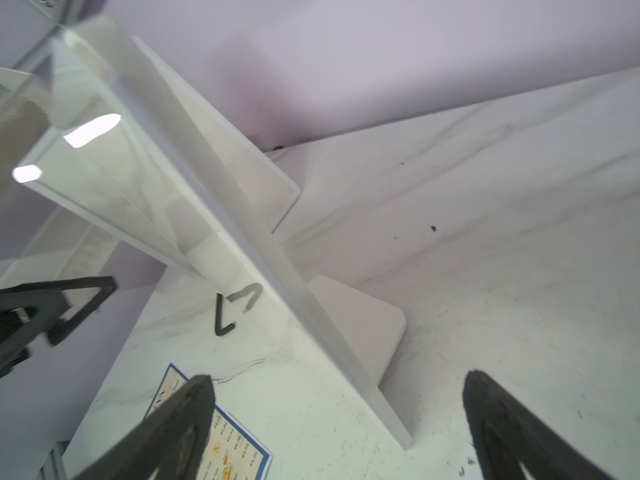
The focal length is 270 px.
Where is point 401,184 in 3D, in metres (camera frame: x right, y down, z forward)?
(0.117, -0.074, 0.374)

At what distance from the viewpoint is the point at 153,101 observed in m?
0.063

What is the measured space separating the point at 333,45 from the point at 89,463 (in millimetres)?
786

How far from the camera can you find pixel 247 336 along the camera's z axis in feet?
1.383

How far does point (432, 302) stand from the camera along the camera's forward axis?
27.9 centimetres

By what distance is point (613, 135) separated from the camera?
0.800 feet

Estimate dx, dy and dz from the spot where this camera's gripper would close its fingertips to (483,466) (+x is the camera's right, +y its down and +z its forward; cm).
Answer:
(4.5, 1.7, -1.3)

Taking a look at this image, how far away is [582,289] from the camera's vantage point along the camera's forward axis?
21.2 cm

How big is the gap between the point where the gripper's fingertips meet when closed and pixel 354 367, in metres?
0.050

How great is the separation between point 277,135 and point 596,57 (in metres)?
0.545

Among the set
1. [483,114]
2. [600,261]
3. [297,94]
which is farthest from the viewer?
[297,94]

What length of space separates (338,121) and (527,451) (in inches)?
20.92

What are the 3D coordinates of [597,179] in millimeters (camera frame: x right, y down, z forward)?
(262, -53, 237)

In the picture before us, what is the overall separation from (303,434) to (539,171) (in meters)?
0.367

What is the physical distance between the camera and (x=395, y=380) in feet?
0.879

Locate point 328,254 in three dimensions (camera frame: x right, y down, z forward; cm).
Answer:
(1.3, 2.0, 39.7)

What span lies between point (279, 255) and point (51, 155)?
17.38 inches

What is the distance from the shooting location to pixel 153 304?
2.158 feet

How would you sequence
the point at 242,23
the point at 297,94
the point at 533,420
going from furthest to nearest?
the point at 297,94
the point at 242,23
the point at 533,420

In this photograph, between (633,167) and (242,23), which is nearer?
(633,167)

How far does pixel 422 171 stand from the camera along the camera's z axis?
1.185ft

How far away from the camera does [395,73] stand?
15.48 inches

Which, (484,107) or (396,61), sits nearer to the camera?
(484,107)

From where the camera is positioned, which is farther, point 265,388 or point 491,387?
point 265,388

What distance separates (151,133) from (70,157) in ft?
1.417

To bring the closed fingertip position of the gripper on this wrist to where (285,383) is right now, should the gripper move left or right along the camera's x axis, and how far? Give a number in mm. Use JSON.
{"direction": "left", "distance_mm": 49}

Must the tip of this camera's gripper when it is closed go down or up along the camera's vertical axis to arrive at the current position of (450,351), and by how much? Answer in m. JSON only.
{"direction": "down", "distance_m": 0.050}
